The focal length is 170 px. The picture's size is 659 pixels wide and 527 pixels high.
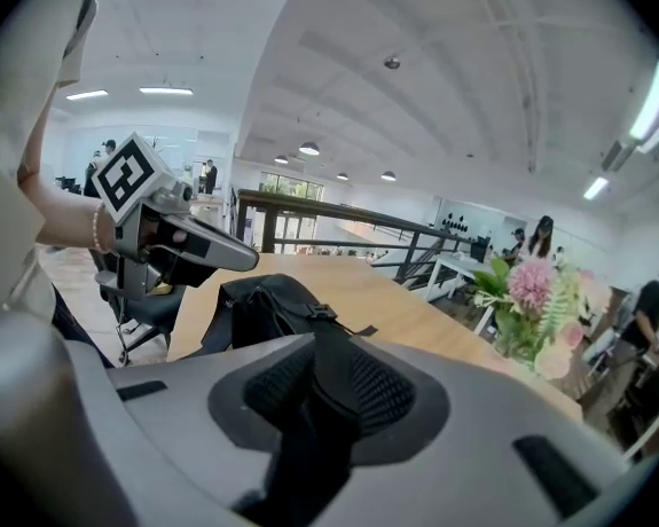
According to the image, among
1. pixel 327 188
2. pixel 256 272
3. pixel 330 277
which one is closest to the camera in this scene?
pixel 256 272

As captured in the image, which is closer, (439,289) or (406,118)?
(439,289)

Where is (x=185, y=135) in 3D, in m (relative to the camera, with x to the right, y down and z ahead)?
(-3.787, -3.263, 2.983)

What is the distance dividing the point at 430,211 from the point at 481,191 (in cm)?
183.1

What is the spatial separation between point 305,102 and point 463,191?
5233mm

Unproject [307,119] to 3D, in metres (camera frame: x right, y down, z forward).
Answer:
(-0.631, -4.131, 4.004)

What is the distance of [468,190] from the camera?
4.209 meters

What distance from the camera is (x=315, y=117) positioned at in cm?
385.5

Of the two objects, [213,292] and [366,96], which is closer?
[213,292]

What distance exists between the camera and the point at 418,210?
218.00 inches

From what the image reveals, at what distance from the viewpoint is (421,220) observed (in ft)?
18.247

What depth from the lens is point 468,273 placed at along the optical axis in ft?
4.712

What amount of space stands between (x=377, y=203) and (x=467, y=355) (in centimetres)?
638.0

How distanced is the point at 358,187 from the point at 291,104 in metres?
3.775

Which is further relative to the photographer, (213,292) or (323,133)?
(323,133)

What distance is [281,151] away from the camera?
219.73 inches

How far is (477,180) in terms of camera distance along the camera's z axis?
13.089 feet

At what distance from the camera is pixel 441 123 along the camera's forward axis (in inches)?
115.00

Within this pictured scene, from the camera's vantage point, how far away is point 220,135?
347.3 cm

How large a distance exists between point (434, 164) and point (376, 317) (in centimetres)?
648.3

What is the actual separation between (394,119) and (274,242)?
4.768 meters

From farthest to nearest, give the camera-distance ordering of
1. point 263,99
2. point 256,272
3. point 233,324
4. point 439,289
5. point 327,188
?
1. point 327,188
2. point 439,289
3. point 263,99
4. point 256,272
5. point 233,324

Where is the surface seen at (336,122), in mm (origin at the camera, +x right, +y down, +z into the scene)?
(200, -4028, 4013)
